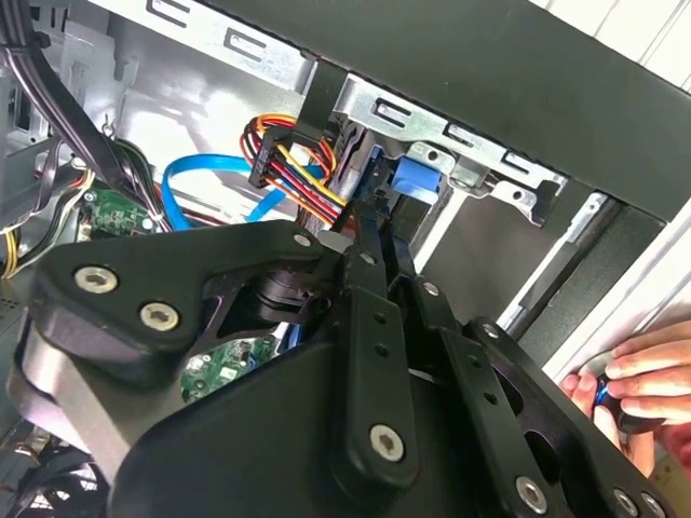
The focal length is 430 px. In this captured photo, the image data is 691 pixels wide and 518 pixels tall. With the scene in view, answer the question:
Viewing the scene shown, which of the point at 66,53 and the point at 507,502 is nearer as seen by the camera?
the point at 507,502

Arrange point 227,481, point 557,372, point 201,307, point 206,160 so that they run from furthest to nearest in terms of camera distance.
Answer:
1. point 557,372
2. point 206,160
3. point 201,307
4. point 227,481

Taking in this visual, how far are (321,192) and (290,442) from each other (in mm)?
108

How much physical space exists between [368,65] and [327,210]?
5.4cm

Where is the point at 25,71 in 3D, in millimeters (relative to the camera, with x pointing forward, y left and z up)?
(156, 117, 68)

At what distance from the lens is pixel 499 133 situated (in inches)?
5.18

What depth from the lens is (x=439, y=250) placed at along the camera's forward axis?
0.306 m

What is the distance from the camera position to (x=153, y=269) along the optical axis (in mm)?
77

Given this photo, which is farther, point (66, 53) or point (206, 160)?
point (66, 53)

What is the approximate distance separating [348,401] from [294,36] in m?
0.100

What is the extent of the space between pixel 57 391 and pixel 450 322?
0.088 m

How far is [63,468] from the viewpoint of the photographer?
344mm

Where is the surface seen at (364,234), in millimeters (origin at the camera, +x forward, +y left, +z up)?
(130, -6, 7)

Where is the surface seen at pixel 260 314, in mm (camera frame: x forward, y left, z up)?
(112, 22, -15)

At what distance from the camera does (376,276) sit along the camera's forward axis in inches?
4.40

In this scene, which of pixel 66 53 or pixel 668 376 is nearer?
pixel 66 53

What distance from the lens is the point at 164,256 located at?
0.267 feet

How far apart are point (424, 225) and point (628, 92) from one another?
0.254 ft

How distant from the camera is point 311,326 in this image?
0.117 meters

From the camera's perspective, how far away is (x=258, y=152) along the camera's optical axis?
0.519 feet

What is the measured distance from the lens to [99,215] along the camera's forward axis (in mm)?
309

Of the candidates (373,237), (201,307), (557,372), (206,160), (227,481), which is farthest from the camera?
(557,372)

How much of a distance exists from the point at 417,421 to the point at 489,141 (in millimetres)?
94
